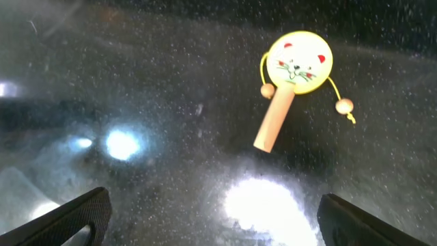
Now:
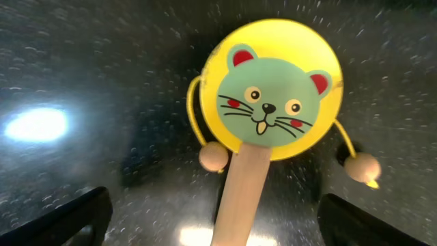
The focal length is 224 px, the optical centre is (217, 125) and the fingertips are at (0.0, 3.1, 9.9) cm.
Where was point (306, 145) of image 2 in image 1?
[313, 87]
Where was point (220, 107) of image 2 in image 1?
[275, 64]
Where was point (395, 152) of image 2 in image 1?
[366, 104]
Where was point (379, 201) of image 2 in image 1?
[359, 136]
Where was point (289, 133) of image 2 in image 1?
[305, 79]
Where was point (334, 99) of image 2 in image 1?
[328, 66]
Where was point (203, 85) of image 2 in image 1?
[269, 55]
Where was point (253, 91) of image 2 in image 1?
[291, 59]
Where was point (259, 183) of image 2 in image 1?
[288, 103]
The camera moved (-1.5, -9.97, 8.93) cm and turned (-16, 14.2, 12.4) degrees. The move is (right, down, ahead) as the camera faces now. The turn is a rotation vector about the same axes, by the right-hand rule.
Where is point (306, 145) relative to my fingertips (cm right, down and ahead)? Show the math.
Same point in image 1: (313, 87)
Lens distortion: small
Corrected for the turn = (313, 87) rotated by (16, -14.2, -12.4) degrees = (241, 8)
Parallax in y = 8 - 145 = -137 px
Pixels from centre = 8 - 125 = -117 px
Depth = (focal length · move down - pixels from centre · move ahead) / parallax = (224 · (-9.97) - (-117) · 8.93) / (-137) = (-2233.28 - (-1044.81)) / (-137) = -1188.47 / (-137) = 8.7 cm
Right of the camera = (x - centre x) · depth / focal length = (306 - 217) · 8.7 / 224 = 3.5 cm
Down from the camera = (y - centre y) · depth / focal length = (145 - 125) · 8.7 / 224 = 0.8 cm
Offset = (right, down, depth) - fingertips = (3.5, 0.8, 8.7) - (0.0, 3.1, 9.9) = (3.5, -2.3, -1.2) cm
Is that point where the fingertips would close? no
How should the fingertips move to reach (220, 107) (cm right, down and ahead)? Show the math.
Same point in image 1: (275, 64)
Lens distortion: small
Corrected for the turn = (275, 64) rotated by (16, -14.2, -12.4) degrees = (199, -14)
Parallax in y = -14 - 107 = -121 px
Pixels from centre = -14 - 125 = -139 px
Depth = (focal length · move down - pixels from centre · move ahead) / parallax = (224 · (-9.97) - (-139) · 8.93) / (-121) = (-2233.28 - (-1241.27)) / (-121) = -992.01 / (-121) = 8.2 cm
Right of the camera = (x - centre x) · depth / focal length = (220 - 217) · 8.2 / 224 = 0.1 cm
Down from the camera = (y - centre y) · depth / focal length = (107 - 125) · 8.2 / 224 = -0.7 cm
Offset = (right, down, depth) - fingertips = (0.1, -0.7, 8.2) - (0.0, 3.1, 9.9) = (0.1, -3.8, -1.7) cm
Is that point where the fingertips would close? no
